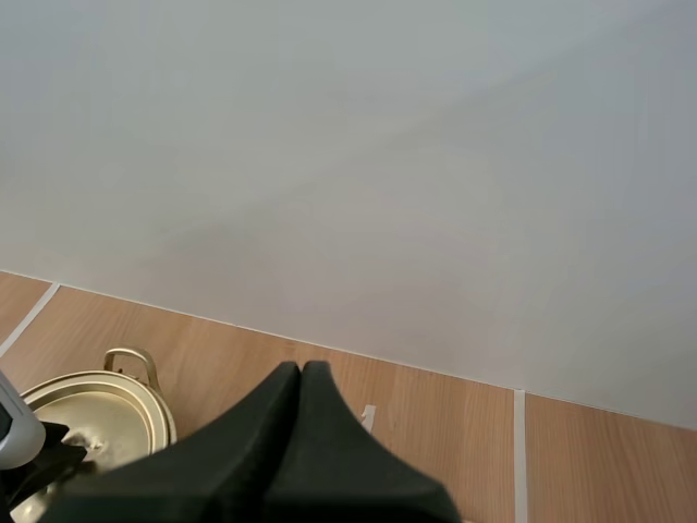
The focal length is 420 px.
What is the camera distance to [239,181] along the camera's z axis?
344 millimetres

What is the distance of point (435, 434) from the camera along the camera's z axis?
1.497 feet

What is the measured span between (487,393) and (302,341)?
229 millimetres

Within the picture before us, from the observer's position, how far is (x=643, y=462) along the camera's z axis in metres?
0.44

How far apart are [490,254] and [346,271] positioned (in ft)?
0.43

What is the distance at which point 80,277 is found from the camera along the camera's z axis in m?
0.55

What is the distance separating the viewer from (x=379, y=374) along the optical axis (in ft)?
1.64

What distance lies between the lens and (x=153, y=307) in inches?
21.86

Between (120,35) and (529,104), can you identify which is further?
(120,35)

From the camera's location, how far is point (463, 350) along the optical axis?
45.3 cm

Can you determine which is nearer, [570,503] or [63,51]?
[63,51]

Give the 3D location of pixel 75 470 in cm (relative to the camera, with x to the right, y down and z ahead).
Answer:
(-23.2, 17.2, 35.2)

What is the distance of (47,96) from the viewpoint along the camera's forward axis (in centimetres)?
32.3

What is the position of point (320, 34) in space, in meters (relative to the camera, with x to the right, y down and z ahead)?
(-0.017, -0.132, 0.240)

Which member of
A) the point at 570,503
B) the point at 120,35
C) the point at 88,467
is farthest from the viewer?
the point at 570,503

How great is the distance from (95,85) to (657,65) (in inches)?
13.99

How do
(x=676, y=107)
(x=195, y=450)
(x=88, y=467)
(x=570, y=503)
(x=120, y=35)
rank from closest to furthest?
1. (x=195, y=450)
2. (x=676, y=107)
3. (x=120, y=35)
4. (x=88, y=467)
5. (x=570, y=503)

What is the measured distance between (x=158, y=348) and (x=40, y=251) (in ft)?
0.62

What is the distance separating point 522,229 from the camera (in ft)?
1.02

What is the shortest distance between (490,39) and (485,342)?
11.71 inches

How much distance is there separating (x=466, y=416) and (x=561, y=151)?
1.044 feet

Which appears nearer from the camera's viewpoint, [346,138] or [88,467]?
[346,138]

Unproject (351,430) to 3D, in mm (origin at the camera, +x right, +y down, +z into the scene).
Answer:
(0, 31, 78)
